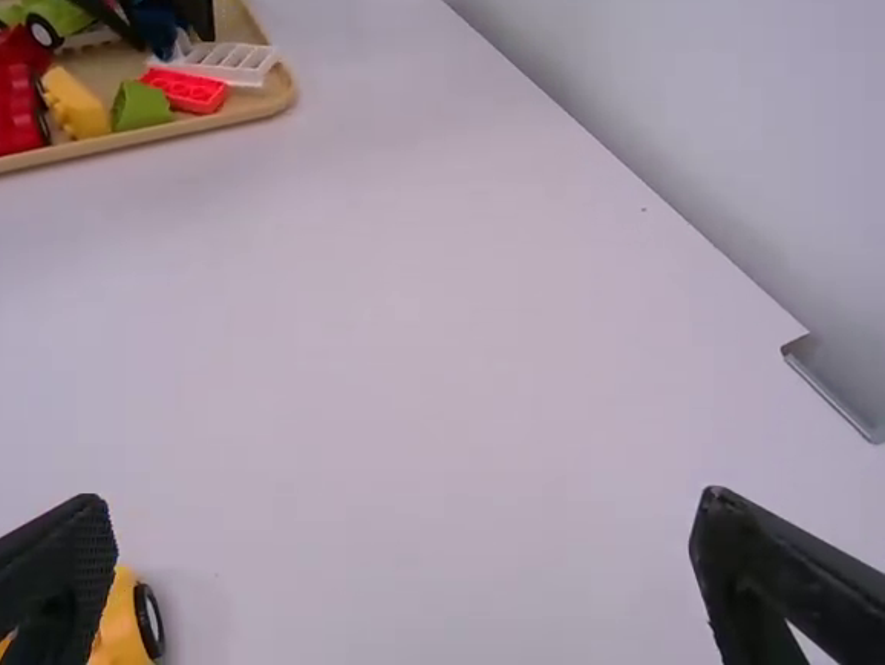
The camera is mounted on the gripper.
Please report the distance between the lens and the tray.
The picture puts the tray at a depth of 0.49 metres.

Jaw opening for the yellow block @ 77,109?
The width of the yellow block @ 77,109 is 0.03 metres.

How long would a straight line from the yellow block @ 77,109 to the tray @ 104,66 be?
The segment joining the yellow block @ 77,109 and the tray @ 104,66 has a length of 0.11 metres.

